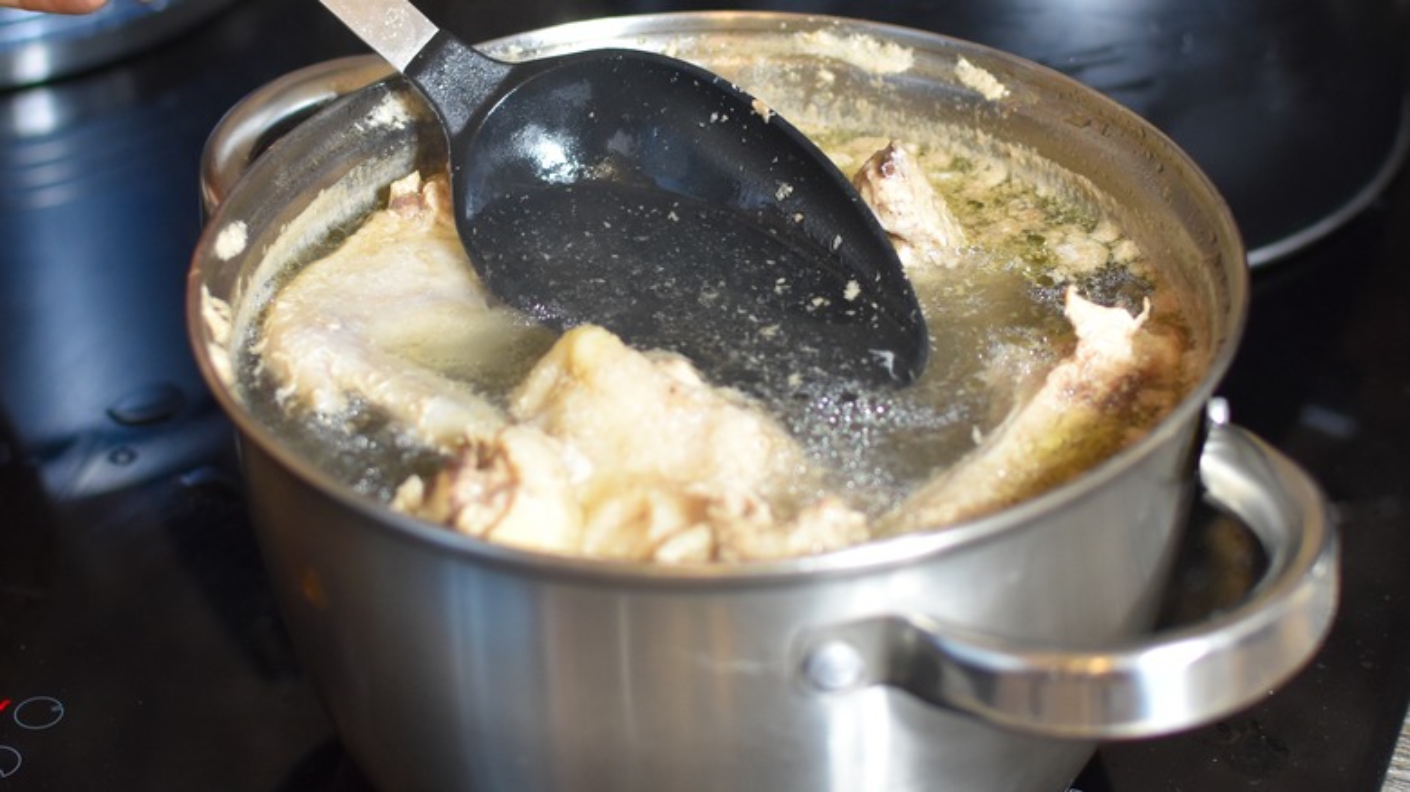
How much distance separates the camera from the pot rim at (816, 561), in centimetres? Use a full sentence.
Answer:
The camera is separated from the pot rim at (816, 561) by 39.1 centimetres.
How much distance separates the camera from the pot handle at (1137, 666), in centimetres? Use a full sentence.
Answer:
The camera is separated from the pot handle at (1137, 666) by 40.1 centimetres.
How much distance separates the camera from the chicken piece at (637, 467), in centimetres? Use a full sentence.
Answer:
The camera is separated from the chicken piece at (637, 467) by 47.2 centimetres.
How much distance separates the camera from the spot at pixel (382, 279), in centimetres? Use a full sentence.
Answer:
The camera is separated from the spot at pixel (382, 279) by 55.1 centimetres.
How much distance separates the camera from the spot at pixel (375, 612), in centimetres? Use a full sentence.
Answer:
The camera is separated from the spot at pixel (375, 612) by 43.4 centimetres.
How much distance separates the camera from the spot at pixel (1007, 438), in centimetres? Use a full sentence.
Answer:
The camera is separated from the spot at pixel (1007, 438) by 49.1 centimetres.
